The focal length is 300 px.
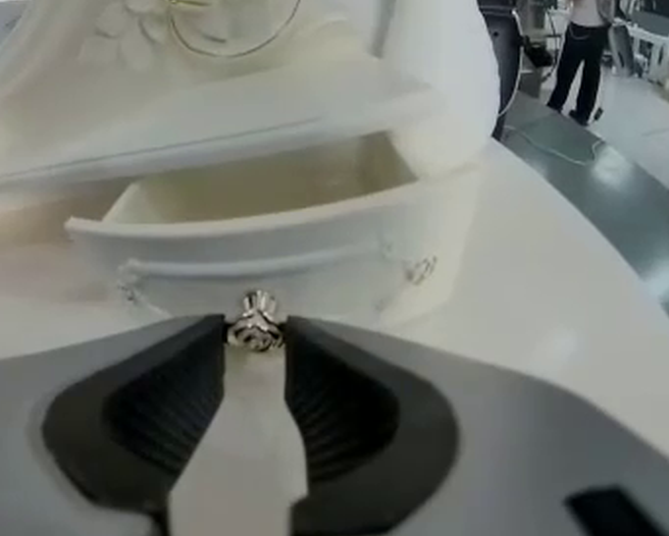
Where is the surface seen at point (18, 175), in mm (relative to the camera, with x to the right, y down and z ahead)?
(-202, -45, 119)

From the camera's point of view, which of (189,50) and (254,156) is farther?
(189,50)

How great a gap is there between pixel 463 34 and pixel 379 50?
0.079 metres

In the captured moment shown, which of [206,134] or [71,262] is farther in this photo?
[71,262]

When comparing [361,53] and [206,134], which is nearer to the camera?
[206,134]

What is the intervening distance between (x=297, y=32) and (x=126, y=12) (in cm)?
14.8

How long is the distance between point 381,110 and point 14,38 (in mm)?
323

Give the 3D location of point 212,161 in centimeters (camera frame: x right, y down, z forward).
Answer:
(-5.5, -4.7, 12.1)

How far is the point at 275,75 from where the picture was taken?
20.1 centimetres

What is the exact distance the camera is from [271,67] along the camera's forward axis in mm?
204

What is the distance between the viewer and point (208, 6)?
14.7 centimetres

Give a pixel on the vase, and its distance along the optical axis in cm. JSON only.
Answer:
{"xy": [450, 28], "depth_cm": 16.6}

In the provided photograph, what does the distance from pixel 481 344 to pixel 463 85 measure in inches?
6.87

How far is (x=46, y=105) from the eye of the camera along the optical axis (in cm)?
17.0

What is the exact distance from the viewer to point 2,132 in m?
0.172

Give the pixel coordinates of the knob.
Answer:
(256, 322)

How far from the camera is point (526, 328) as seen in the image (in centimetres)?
17.4

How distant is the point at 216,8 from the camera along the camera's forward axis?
0.151 metres

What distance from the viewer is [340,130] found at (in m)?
0.123
